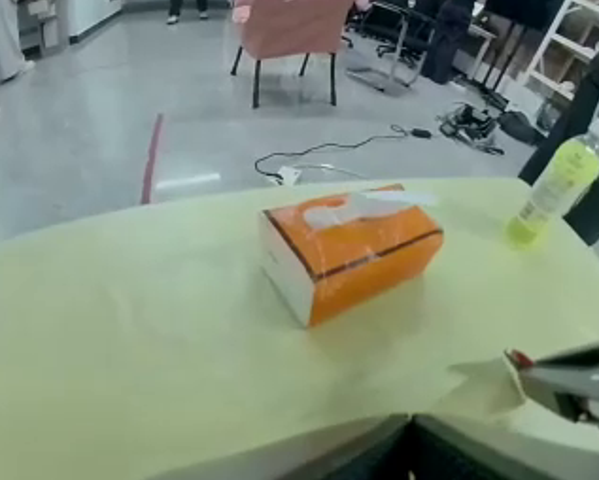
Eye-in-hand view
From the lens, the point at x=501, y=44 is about 256 cm away.
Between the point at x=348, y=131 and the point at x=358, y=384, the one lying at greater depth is the point at x=348, y=131.
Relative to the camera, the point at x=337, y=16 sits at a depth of 136 cm.
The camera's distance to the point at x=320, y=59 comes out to 248 cm.
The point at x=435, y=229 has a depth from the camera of 26 cm.
